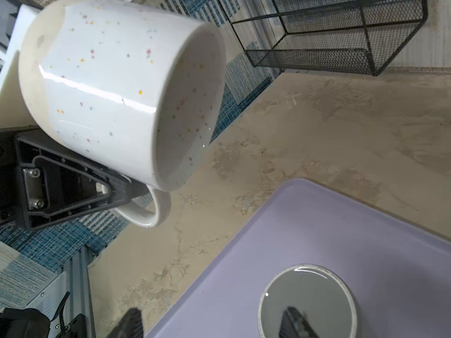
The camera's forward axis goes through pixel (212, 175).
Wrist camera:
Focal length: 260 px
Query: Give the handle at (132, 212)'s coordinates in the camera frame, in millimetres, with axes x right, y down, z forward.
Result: (-59, 24, 193)
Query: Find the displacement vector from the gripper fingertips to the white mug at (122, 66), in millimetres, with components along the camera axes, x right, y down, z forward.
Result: (-37, -95, 17)
